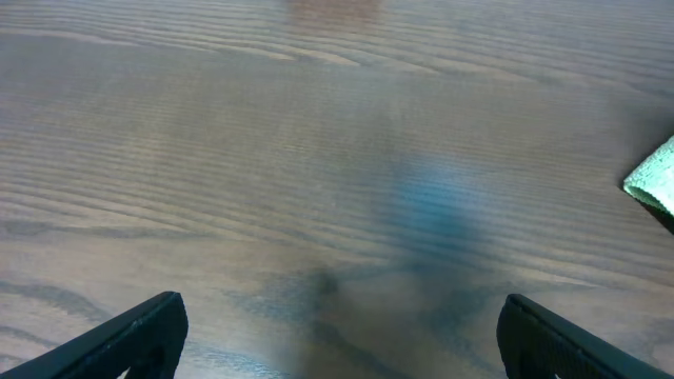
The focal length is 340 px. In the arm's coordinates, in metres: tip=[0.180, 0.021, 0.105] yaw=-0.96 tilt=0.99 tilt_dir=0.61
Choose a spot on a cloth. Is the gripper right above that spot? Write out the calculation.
Cloth: at (656, 173)
Going straight down, the gripper lands at: (337, 352)
Offset right in the image: about 0.217 m
Offset up in the image: about 0.109 m
Image right, in the arm's axes = (cos(yaw), sin(yaw)) = (cos(-0.96), sin(-0.96)) = (0.574, -0.819)
Image up, in the arm's axes = (-sin(yaw), cos(yaw)) = (0.819, 0.574)
Move = offset right * image right + offset up * image up = 0.217 * (0.574, -0.819) + 0.109 * (0.819, 0.574) = (0.214, -0.115) m
Goal = tip + move = (0.180, 0.021) + (0.214, -0.115) = (0.394, -0.094) m
Distance to move = sqrt(0.214^2 + (-0.115)^2) = 0.243 m
Lined up (within 0.02 m)? 0.243 >= 0.02, so no
